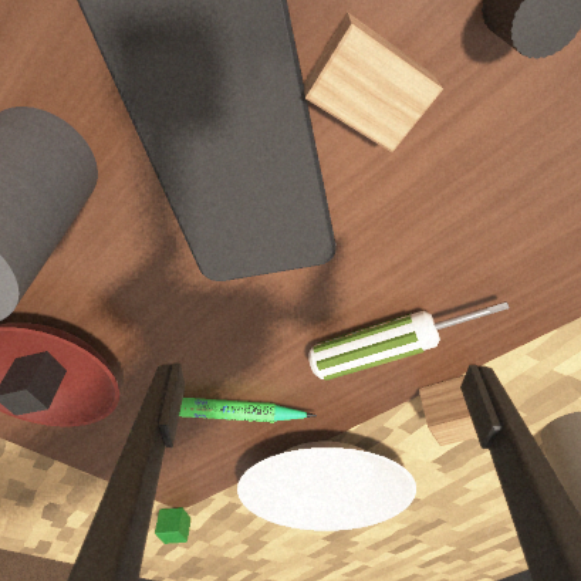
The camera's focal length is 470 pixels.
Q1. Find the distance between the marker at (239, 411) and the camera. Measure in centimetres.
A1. around 32.0 cm

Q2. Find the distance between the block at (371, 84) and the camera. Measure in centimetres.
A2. around 16.6 cm

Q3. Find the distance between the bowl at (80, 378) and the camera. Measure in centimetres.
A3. around 30.9 cm

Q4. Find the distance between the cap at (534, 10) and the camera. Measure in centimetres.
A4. around 14.0 cm

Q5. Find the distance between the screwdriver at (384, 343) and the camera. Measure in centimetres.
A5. around 25.8 cm

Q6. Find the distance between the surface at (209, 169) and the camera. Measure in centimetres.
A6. around 20.2 cm

